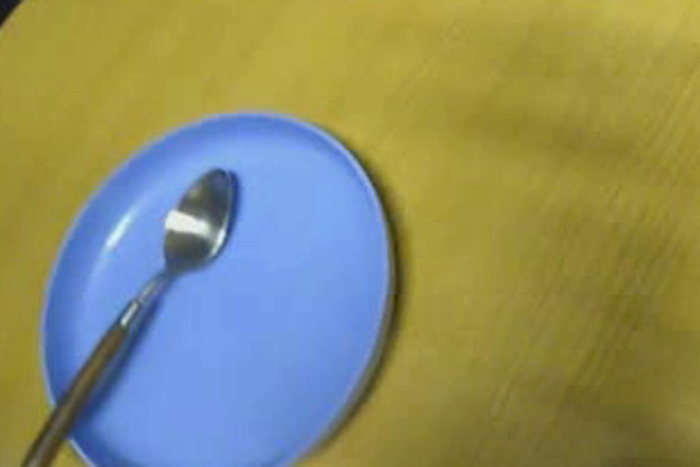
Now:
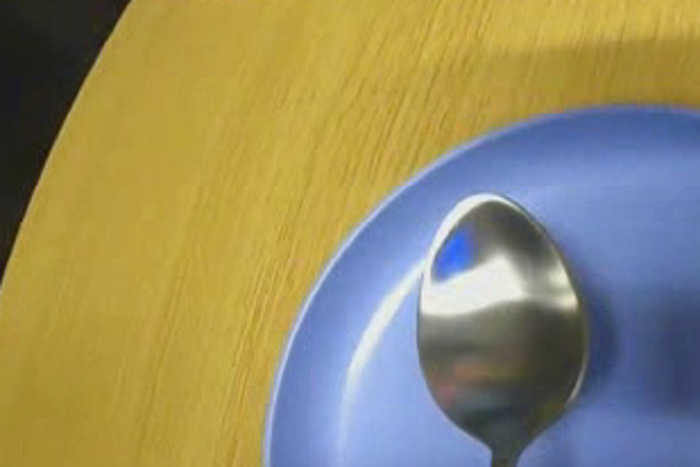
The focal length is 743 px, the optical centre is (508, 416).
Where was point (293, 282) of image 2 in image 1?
[98, 182]
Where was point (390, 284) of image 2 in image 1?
[136, 198]
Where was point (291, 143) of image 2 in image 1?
[129, 87]
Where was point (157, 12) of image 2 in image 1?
out of view
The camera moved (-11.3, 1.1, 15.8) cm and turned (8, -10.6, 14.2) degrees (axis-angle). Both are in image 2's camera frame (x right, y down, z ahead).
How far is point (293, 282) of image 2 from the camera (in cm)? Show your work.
Same point in image 1: (98, 182)
Lens distortion: too large to triangulate
Depth by eye ≈ 27.4 cm
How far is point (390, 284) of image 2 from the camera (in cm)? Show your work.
Same point in image 1: (136, 198)
Lens distortion: too large to triangulate
Depth by eye ≈ 23.3 cm
